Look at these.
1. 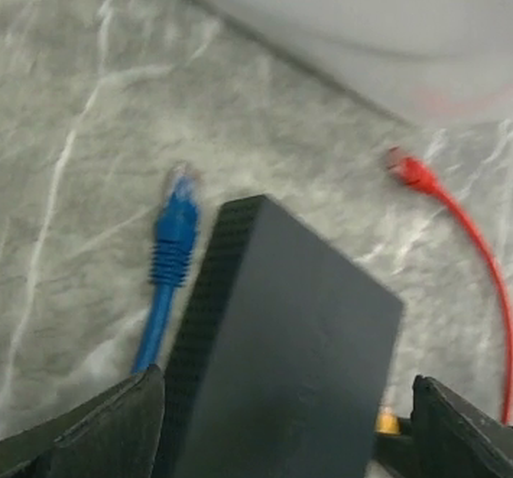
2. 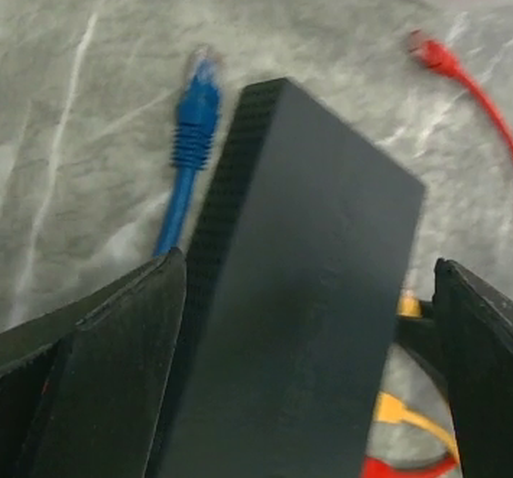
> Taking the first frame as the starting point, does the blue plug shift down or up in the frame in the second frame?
up
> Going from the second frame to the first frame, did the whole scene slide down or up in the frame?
down
